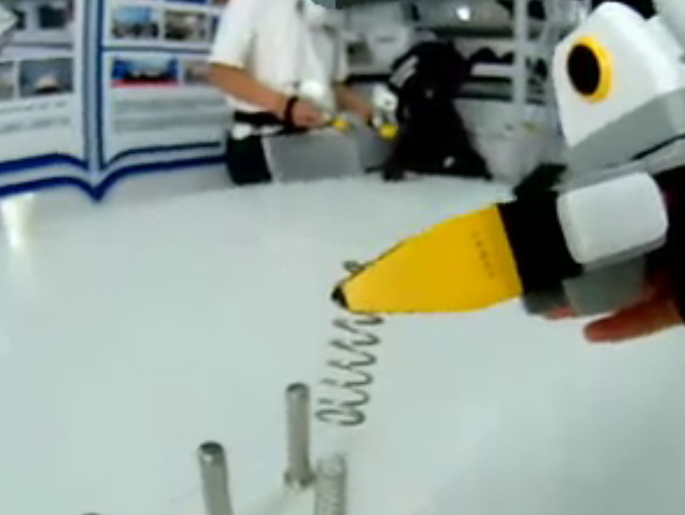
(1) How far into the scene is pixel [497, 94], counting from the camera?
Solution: ~3371 mm
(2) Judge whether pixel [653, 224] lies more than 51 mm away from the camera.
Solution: yes
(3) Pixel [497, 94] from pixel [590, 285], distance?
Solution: ~3608 mm
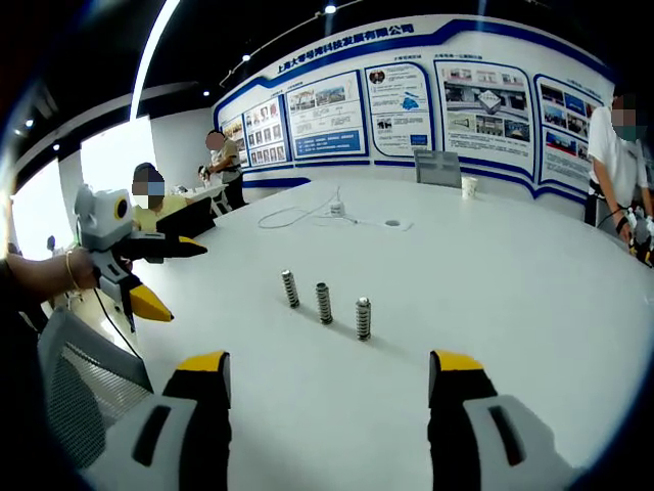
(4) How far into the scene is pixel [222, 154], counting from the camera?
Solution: ~2171 mm
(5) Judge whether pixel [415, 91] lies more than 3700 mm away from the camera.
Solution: no
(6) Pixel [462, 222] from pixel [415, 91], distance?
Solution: ~1863 mm
